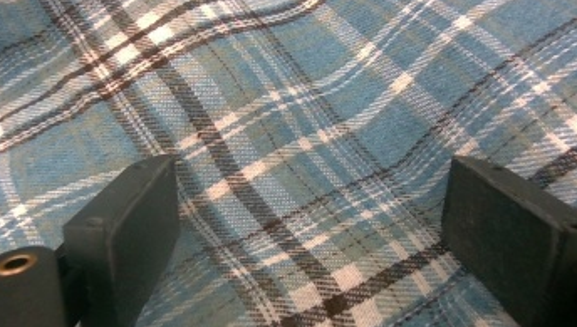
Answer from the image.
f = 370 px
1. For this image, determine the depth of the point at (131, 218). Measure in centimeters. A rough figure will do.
Around 7 cm
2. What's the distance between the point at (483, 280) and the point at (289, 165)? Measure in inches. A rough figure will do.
Around 2 in
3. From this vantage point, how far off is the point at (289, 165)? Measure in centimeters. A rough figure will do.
Around 11 cm
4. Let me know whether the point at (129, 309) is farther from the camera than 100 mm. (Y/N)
N
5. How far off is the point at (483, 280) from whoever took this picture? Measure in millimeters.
Around 77 mm
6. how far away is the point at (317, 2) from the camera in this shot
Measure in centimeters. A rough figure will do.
Around 13 cm
